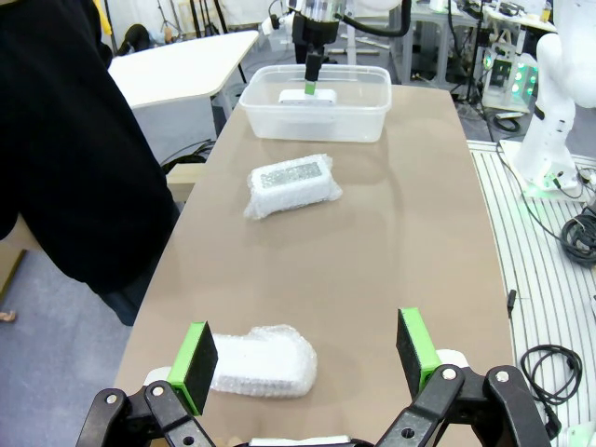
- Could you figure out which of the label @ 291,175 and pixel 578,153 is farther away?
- Pixel 578,153.
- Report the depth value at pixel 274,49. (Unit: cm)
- 330.0cm.
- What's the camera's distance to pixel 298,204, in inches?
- 24.0in.
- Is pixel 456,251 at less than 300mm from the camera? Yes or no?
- No.
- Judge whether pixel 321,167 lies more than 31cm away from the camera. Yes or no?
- Yes.
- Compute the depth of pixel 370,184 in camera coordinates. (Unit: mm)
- 649mm.
